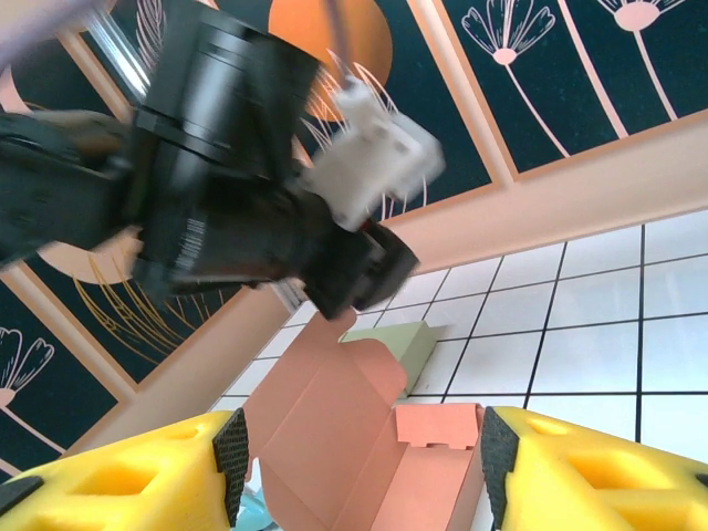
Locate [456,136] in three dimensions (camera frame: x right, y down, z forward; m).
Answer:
(0.160, -0.209, 0.682)

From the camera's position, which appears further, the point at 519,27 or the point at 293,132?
the point at 519,27

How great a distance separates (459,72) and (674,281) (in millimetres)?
388

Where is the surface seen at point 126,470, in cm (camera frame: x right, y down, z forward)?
(-3.7, 3.3, 7.0)

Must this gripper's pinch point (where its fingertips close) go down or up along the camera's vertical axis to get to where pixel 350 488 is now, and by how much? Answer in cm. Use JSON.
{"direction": "down", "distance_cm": 16.4}

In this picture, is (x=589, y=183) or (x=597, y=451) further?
(x=589, y=183)

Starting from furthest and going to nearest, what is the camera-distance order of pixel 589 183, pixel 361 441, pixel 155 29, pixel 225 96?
1. pixel 155 29
2. pixel 589 183
3. pixel 361 441
4. pixel 225 96

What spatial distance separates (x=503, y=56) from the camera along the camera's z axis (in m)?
0.586

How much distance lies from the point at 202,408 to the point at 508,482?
0.877 m

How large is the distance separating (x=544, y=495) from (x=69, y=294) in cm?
87.5

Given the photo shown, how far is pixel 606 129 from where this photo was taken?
1.892 feet

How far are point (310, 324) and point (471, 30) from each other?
46.3 centimetres

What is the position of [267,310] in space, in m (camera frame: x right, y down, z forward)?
(-0.209, 0.097, 1.056)

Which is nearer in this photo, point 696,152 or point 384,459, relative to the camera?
point 384,459

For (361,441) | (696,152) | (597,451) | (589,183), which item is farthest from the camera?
(589,183)

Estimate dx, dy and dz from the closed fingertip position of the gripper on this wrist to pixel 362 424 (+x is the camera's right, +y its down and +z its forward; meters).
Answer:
(0.006, 0.115, 0.330)

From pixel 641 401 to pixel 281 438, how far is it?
310 millimetres

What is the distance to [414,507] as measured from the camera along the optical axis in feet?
1.318

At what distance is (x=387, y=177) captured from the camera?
0.861ft

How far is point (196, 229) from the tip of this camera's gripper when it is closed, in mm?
138

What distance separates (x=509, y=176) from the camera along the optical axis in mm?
676

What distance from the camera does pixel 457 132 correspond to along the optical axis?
2.219 ft

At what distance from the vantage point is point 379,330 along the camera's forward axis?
64.4 centimetres

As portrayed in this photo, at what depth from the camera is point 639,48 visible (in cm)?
51.2

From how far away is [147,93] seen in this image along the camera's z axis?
0.189 m

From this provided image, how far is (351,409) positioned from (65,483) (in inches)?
14.67

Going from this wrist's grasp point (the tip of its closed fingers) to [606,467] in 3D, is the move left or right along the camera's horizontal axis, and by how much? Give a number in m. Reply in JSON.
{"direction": "right", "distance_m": 0.039}
